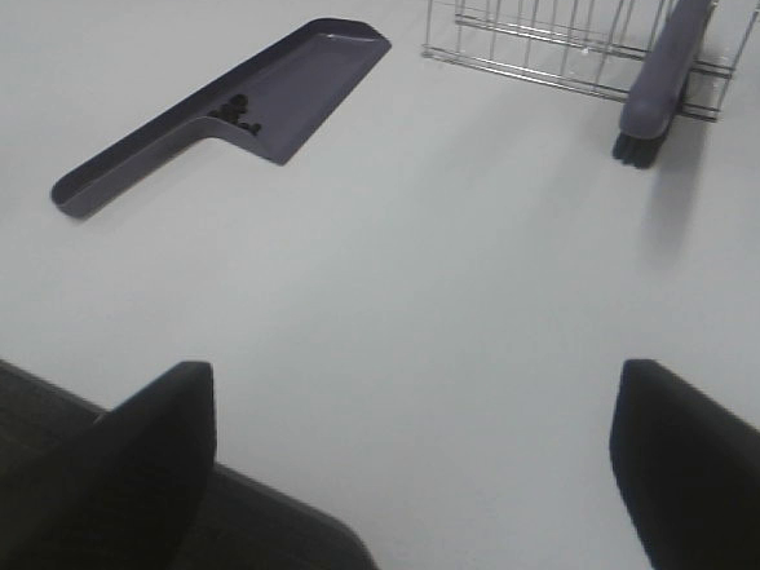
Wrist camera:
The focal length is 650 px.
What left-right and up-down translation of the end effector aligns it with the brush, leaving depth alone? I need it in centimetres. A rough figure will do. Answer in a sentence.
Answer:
In the wrist camera view, aligning the jaws with the brush takes a move of 19 centimetres to the right and 2 centimetres up.
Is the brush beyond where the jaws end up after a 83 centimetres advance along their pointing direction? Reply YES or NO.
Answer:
NO.
